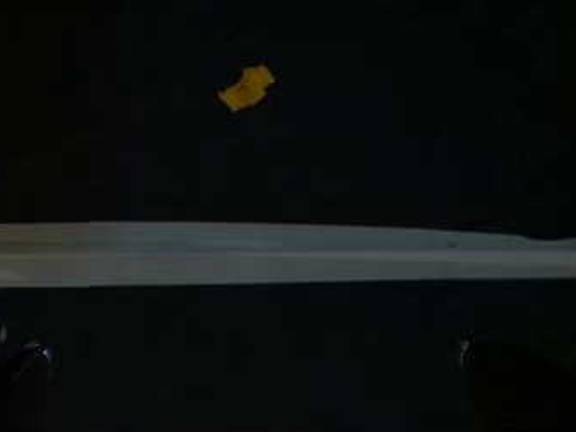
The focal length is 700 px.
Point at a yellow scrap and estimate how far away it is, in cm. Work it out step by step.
Position in the image: (248, 88)
Endpoints: (227, 108), (268, 69)
Size in pixels = √((268 − 227)² + (108 − 69)²) = 57 px
Physical size ≈ 4.3 cm
Distance = focal length × physical size / size in pixels = 700 × 4.3 / 57 = 52.8 cm
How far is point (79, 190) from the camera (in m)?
0.564
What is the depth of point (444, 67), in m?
0.559
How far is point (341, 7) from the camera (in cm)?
53.0
